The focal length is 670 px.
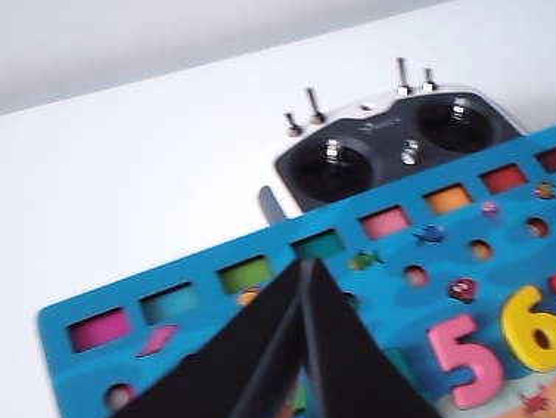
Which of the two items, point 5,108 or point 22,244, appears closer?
point 22,244

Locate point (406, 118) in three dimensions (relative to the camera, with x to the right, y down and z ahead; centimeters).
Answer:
(8.4, -5.9, 43.1)

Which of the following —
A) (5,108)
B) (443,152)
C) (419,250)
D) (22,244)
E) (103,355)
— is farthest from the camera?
(5,108)

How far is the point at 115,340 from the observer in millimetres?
325

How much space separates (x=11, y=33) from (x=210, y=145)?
0.16 metres

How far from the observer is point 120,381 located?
1.027 ft

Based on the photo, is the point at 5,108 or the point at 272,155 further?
the point at 5,108

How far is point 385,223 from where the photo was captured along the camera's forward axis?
373 mm

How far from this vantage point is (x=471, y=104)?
442 millimetres

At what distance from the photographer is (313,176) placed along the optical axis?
0.41 meters

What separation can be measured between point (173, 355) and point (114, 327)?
3.5 centimetres

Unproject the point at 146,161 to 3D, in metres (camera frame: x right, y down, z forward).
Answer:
(-0.096, -0.035, 0.505)

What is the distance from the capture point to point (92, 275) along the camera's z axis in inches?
16.96

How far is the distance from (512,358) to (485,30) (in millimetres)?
373

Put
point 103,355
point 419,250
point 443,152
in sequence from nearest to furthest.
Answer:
point 103,355 → point 419,250 → point 443,152

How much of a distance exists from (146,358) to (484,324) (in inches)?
6.62

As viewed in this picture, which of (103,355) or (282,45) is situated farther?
(282,45)

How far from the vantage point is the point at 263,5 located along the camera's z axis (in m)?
0.56

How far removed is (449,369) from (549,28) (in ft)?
1.33

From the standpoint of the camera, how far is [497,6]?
0.64m

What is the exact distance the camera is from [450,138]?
422 mm

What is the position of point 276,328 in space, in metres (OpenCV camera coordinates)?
(0.000, 0.016, 0.092)
